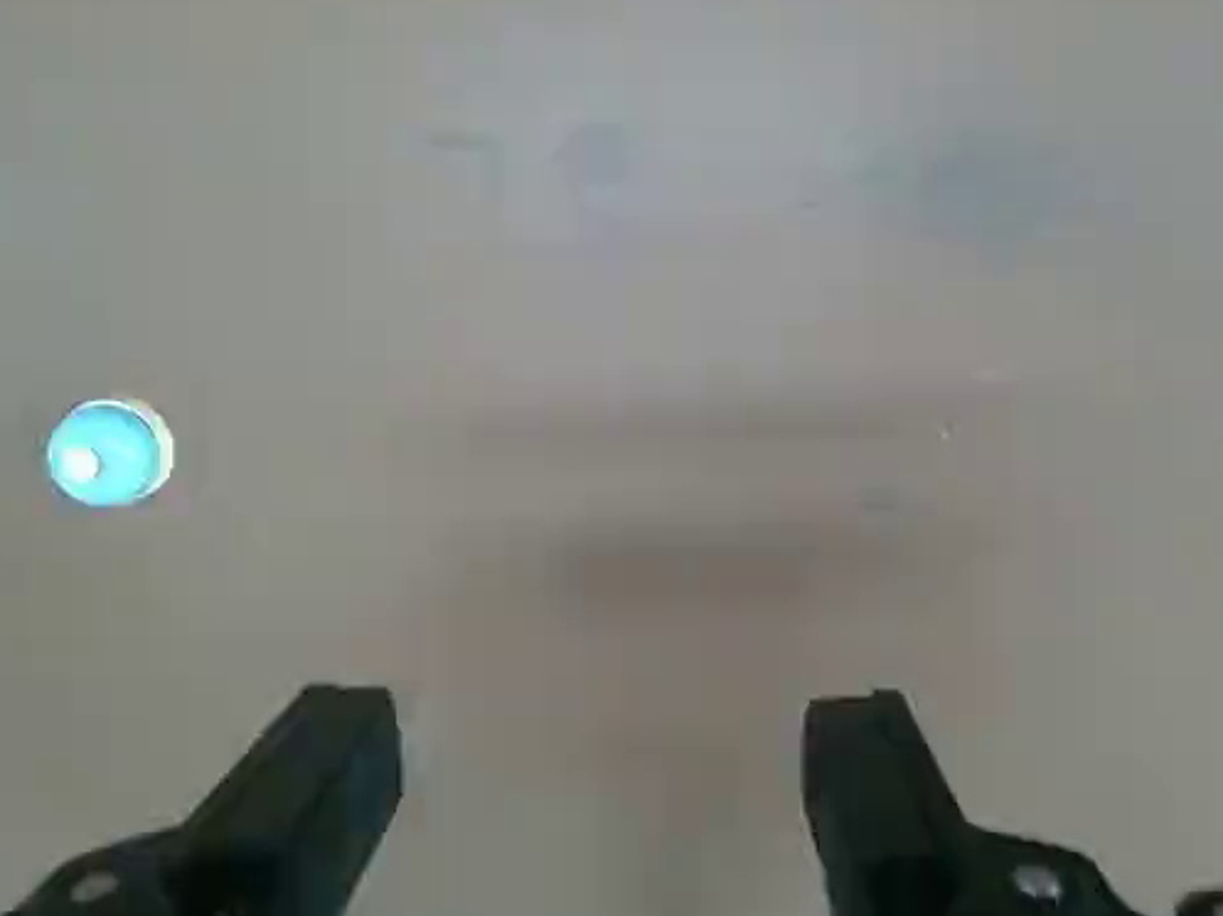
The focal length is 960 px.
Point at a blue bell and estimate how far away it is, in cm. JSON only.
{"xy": [111, 446], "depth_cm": 53.7}
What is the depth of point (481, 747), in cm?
60.0
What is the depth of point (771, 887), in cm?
61.8
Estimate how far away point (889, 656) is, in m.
0.590
